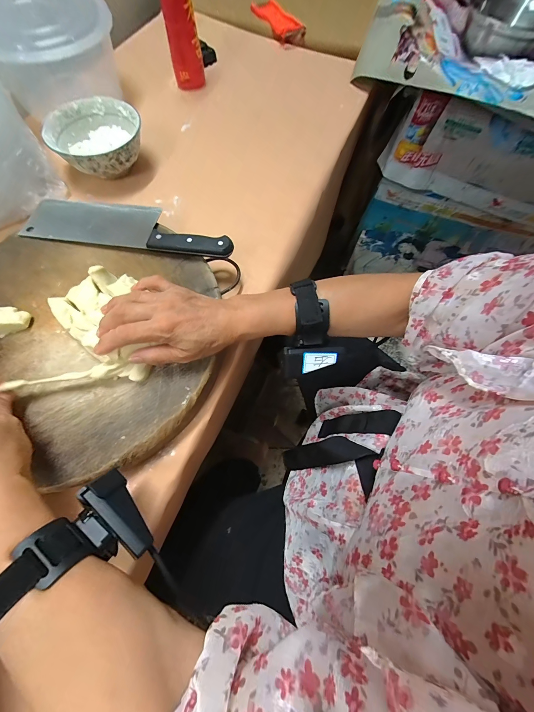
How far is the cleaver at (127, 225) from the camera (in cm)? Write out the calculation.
Opposite edges: (28, 218), (231, 240)
Physical span ≈ 28.1 cm
Span in pixels = sqrt((231 - 28)^2 + (240 - 218)^2) = 204 px
Focal length ≈ 270 px
Distance = focal length * physical span / span in pixels = 270 * 28.1 / 204 = 37.2 cm
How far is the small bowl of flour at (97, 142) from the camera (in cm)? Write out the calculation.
Opposite edges: (41, 137), (140, 137)
Physical span ≈ 16.6 cm
Span in pixels = 140 - 41 = 99 px
Distance = focal length * physical span / span in pixels = 270 * 16.6 / 99 = 45.3 cm
